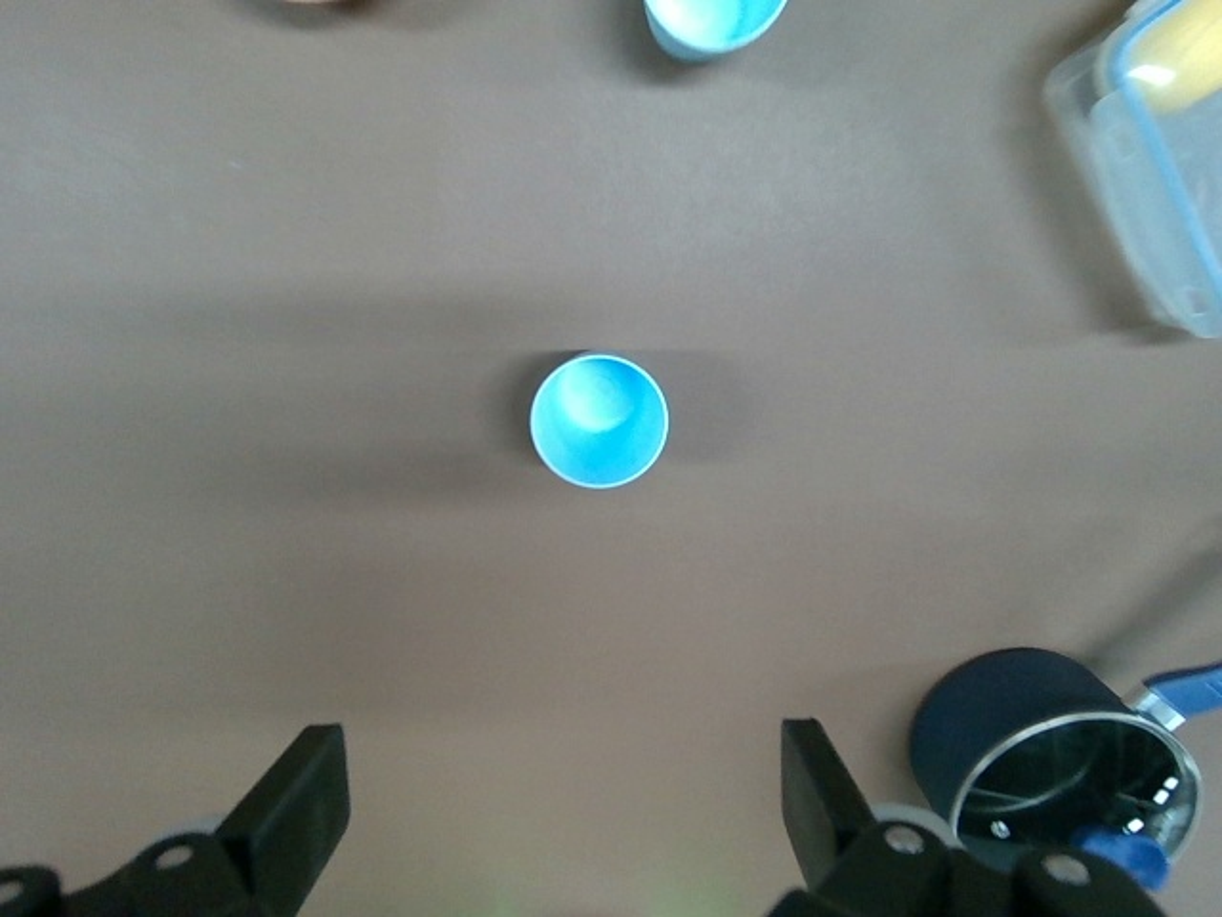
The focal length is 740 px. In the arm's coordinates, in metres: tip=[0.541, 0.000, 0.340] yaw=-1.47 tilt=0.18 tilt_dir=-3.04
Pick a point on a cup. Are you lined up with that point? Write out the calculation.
Cup: at (600, 419)
Spot straight below the gripper: (592, 406)
Gap right in the picture ≈ 0.005 m
Gap up in the picture ≈ -0.009 m
Picture right, in the arm's axes = (cos(yaw), sin(yaw)) = (cos(-1.47), sin(-1.47)) = (0.101, -0.995)
Picture up, in the arm's axes = (-sin(yaw), cos(yaw)) = (0.995, 0.101)
Move = gap right × picture right + gap up × picture up = 0.005 × (0.101, -0.995) + (-0.009) × (0.995, 0.101) = (-0.008, -0.006) m
Goal = tip + move = (0.541, 0.000) + (-0.008, -0.006) = (0.533, -0.006) m
Distance to move = √((-0.008)² + (-0.006)²) = 0.010 m
Lined up (within 0.02 m)? 0.010 < 0.02, so yes
